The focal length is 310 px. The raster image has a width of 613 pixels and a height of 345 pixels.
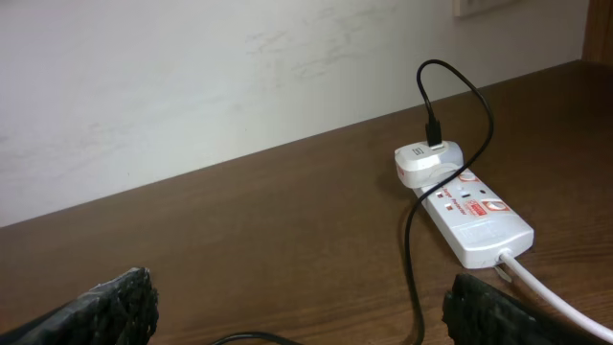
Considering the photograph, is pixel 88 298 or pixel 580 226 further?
pixel 580 226

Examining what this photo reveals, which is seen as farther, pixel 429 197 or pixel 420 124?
pixel 420 124

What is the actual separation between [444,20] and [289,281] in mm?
513

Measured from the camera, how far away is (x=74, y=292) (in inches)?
16.01

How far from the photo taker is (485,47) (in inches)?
22.49

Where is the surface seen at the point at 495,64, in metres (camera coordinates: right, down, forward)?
(0.366, -0.204, 0.588)

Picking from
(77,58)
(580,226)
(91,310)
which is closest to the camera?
(91,310)

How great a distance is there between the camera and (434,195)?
1.093 ft

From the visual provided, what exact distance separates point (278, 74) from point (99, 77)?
1.042 ft

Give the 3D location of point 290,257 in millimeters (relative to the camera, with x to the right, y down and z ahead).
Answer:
(-15, 97, 352)

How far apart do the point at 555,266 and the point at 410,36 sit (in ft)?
1.435

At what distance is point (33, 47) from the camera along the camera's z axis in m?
0.518

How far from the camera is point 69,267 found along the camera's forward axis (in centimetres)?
46.2

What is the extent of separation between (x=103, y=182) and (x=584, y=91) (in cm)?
88.9

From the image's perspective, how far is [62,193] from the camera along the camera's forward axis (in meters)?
0.647

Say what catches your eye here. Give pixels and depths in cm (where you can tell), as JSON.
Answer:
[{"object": "cable", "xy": [409, 251]}, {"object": "pale wall", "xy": [238, 86], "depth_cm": 57.3}, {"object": "socket", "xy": [469, 213], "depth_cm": 29.8}]

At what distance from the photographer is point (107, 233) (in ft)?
1.716

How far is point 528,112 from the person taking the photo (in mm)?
481
